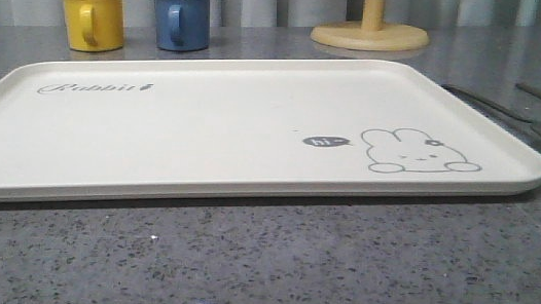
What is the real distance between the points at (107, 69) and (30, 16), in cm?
34.5
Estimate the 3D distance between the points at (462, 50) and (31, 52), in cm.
67.1
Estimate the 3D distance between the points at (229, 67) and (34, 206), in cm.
28.5
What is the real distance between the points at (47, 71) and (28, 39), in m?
0.321
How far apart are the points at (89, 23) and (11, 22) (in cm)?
33.1
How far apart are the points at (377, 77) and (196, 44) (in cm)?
22.5
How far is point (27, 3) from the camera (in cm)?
76.2
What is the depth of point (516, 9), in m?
0.785
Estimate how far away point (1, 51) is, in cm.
86.3
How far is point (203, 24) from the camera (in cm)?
61.3
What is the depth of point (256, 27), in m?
0.774
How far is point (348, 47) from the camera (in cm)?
62.8
